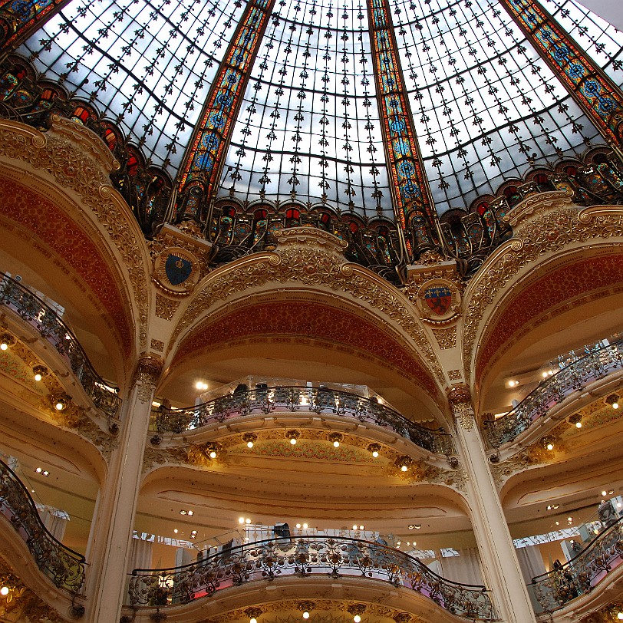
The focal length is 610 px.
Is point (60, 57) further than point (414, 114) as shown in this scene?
No

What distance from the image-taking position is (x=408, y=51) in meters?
19.3

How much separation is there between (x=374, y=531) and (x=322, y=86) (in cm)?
1329

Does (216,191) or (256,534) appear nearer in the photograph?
(256,534)

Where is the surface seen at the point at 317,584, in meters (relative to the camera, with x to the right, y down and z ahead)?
(0.10, 4.55, 10.15)

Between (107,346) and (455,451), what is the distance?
26.8 feet

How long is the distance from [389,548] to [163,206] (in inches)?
392

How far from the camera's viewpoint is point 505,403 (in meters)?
15.9

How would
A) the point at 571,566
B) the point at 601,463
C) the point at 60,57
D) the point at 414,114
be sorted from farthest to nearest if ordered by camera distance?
1. the point at 414,114
2. the point at 60,57
3. the point at 601,463
4. the point at 571,566

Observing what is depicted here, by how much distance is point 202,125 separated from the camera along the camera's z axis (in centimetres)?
1752

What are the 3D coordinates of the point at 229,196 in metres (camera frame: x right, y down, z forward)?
(-2.30, -3.23, 17.11)

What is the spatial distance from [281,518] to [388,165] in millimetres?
10861

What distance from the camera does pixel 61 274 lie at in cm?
1362

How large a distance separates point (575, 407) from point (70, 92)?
13891 mm

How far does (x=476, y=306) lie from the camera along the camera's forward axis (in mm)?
15086

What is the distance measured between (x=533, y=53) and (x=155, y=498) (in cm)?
1626

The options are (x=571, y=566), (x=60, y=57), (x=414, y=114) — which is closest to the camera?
(x=571, y=566)

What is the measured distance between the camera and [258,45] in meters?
18.7

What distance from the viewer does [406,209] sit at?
17.5 metres

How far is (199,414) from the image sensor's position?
13.0 metres

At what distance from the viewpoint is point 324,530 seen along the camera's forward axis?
12.1 meters

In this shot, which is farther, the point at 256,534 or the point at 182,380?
the point at 182,380

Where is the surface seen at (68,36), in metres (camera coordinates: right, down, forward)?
(-6.21, -7.03, 15.55)
